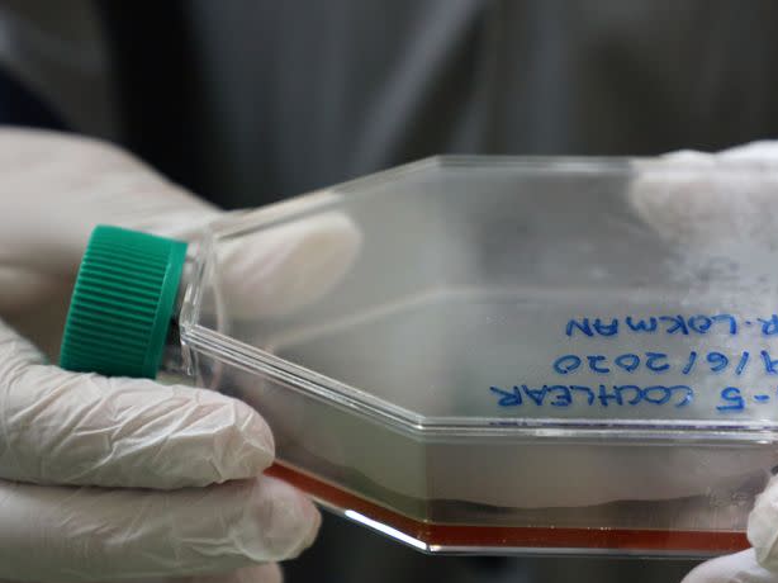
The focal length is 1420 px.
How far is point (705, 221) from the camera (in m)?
0.295
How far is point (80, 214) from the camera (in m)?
0.319
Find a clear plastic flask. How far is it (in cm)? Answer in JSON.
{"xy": [498, 347], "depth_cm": 26.2}
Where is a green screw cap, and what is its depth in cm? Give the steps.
Location: (122, 303)
Edge pixels: (99, 371), (146, 233)
Apparent size = √((146 − 99)² + (371 − 233)²) = 146 px
Real size ≈ 2.7 cm
Distance = focal length × real size / apparent size = 1420 × 2.7 / 146 = 26.3 cm
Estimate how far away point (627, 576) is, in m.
0.367
